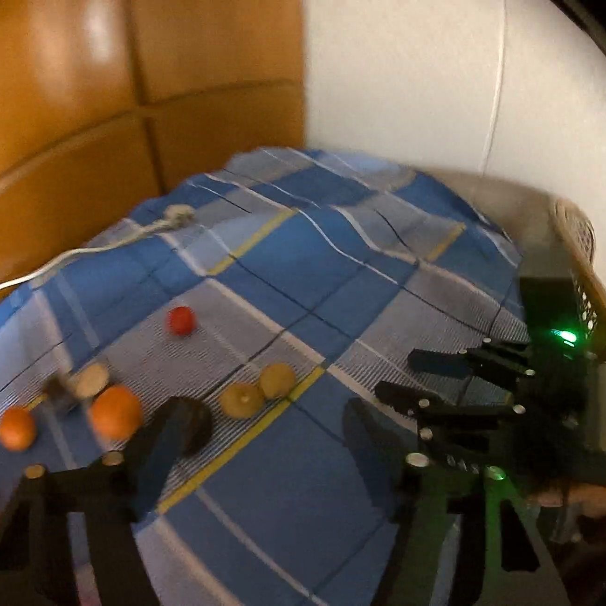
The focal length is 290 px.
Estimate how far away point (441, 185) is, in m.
0.414
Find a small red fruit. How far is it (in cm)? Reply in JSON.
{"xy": [182, 320], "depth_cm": 24.2}
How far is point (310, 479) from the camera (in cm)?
17.0
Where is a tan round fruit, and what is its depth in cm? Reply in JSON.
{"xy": [241, 400], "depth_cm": 19.1}
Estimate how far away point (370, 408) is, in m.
0.198
